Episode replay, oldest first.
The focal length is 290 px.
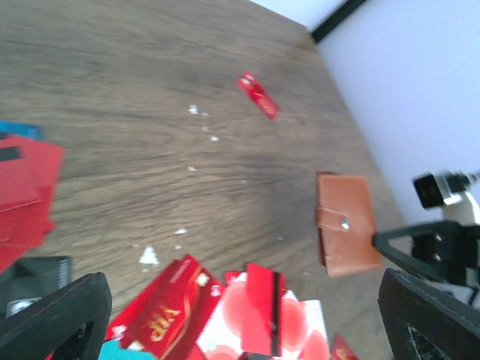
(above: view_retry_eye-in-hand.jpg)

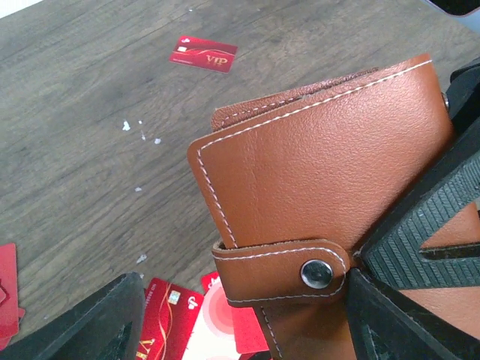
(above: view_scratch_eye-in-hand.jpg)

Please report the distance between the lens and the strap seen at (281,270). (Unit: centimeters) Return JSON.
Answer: {"answer_cm": 9.1}
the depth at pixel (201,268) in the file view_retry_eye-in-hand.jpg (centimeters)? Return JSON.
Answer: {"answer_cm": 28.5}
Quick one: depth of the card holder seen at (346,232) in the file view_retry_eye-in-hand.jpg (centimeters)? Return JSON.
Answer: {"answer_cm": 30.8}
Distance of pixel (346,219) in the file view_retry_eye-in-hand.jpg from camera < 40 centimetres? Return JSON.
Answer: {"answer": true}
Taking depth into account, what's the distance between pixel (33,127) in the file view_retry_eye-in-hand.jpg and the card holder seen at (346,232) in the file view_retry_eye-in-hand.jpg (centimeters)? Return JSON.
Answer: {"answer_cm": 30.6}
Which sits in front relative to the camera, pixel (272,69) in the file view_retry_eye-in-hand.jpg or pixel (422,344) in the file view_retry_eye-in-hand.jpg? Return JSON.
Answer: {"answer": "pixel (422,344) in the file view_retry_eye-in-hand.jpg"}
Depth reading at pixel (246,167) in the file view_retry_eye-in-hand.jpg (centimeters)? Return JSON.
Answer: {"answer_cm": 39.0}
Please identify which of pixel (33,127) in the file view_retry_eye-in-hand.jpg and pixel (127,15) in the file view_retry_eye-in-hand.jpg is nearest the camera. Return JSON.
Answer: {"answer": "pixel (33,127) in the file view_retry_eye-in-hand.jpg"}
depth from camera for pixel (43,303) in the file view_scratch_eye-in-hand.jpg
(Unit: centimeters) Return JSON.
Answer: {"answer_cm": 26.5}
